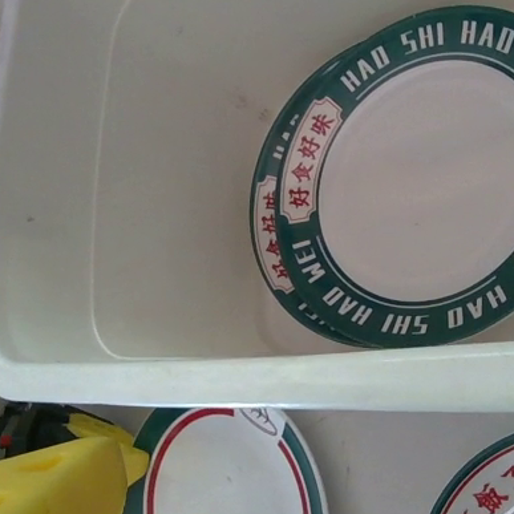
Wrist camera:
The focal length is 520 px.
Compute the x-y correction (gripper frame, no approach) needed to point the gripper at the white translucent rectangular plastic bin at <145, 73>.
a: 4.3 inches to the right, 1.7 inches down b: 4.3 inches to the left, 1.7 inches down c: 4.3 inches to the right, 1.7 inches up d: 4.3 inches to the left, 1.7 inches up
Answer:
d
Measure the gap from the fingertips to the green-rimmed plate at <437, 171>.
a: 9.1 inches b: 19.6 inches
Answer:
a
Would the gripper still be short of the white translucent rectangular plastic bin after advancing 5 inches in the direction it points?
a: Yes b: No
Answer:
a
